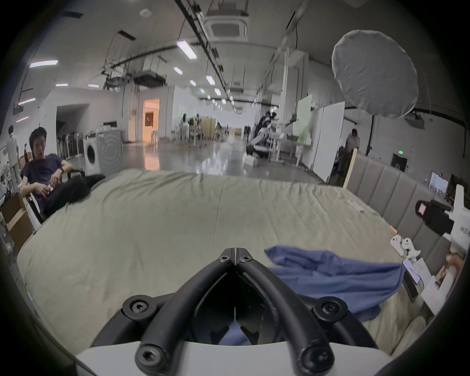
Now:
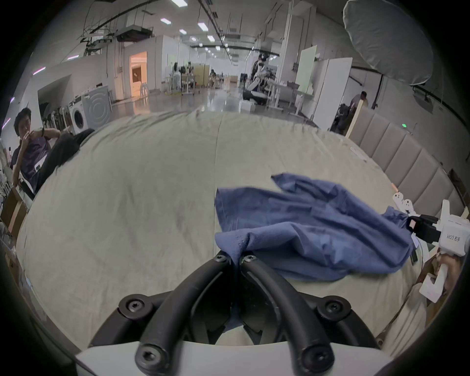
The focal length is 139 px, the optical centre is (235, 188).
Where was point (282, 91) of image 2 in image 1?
[283, 143]
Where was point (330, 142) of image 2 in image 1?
[327, 199]
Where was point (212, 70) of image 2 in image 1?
[218, 123]
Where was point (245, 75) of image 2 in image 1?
[248, 128]
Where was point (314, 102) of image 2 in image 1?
[313, 152]
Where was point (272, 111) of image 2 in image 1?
[273, 164]
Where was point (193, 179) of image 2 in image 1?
[195, 253]
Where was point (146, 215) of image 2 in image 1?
[154, 281]
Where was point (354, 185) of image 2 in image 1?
[347, 243]
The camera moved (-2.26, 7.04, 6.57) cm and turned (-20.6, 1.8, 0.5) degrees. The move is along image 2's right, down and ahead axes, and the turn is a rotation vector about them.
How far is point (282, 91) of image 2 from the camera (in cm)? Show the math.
Match in image 1: (283, 143)
Lens distortion: too large to triangulate
Estimated depth ≈ 409.3 cm
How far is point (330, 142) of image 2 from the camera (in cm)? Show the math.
Match in image 1: (327, 199)
Lens distortion: too large to triangulate
Estimated depth ≈ 71.5 cm
